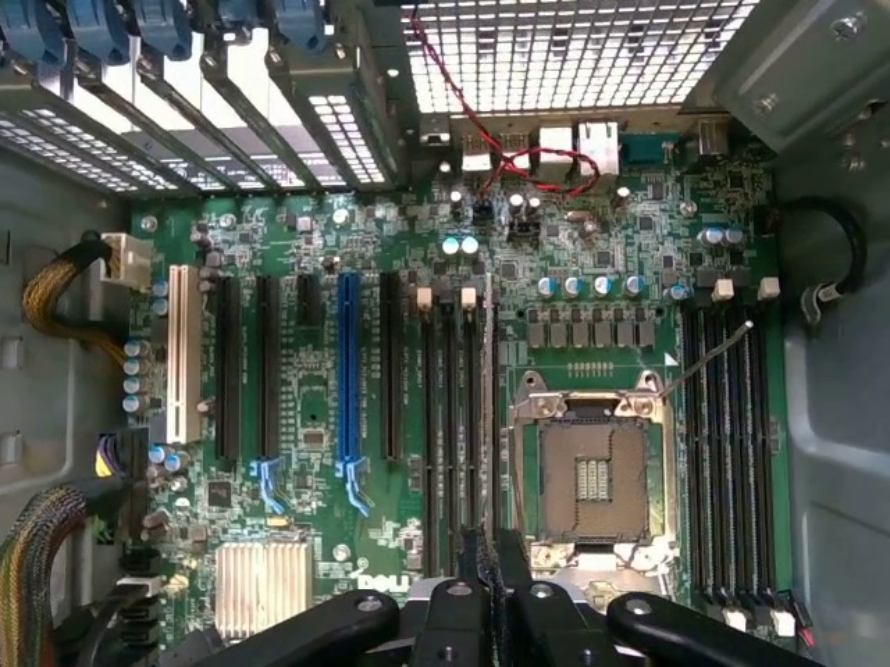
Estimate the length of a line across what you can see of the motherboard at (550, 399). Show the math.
Physical size ≈ 31.8 cm
Endpoints: (130, 412), (783, 393)
Size in the image = √((783 − 130)² + (412 − 393)²) = 653 px
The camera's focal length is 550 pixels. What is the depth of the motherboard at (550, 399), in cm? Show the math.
Distance = focal length × physical size / size in the image = 550 × 31.8 / 653 = 26.8 cm
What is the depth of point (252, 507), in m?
0.270
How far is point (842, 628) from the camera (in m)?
0.222
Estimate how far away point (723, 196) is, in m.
0.264
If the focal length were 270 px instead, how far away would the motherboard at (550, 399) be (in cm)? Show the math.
Distance = focal length × physical size / size in the image = 270 × 31.8 / 653 = 13.1 cm
